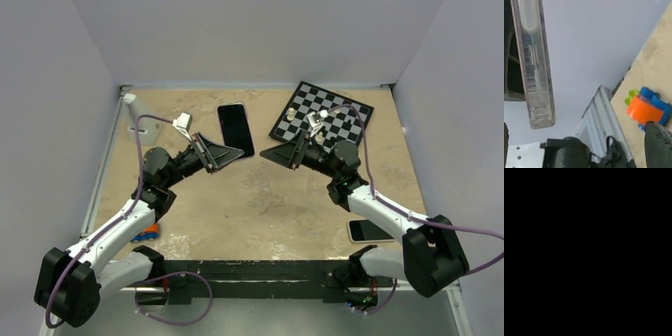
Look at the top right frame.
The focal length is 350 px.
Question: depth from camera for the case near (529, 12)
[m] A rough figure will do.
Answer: approx. 0.13 m

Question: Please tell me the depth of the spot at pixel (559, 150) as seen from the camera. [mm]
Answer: approx. 523 mm

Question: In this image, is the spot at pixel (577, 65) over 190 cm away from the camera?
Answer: no

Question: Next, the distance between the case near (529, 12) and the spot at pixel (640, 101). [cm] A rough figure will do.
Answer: approx. 43 cm

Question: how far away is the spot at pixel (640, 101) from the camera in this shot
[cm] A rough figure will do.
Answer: approx. 54 cm

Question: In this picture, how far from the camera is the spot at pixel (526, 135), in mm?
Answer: approx. 870 mm

